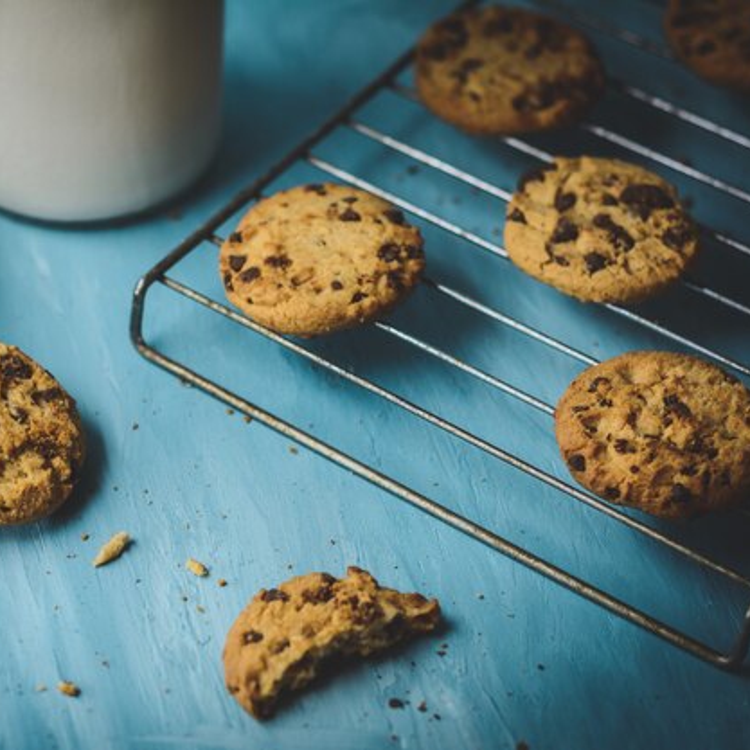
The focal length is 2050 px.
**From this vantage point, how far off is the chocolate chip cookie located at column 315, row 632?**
Around 20.1 inches.

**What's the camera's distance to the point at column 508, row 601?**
Around 21.0 inches.

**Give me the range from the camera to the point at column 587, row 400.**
Around 21.5 inches.

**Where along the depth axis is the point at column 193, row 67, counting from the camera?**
Around 23.8 inches.

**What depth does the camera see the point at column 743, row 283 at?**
Around 24.1 inches.

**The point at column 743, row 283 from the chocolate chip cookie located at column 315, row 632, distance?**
Around 7.5 inches.

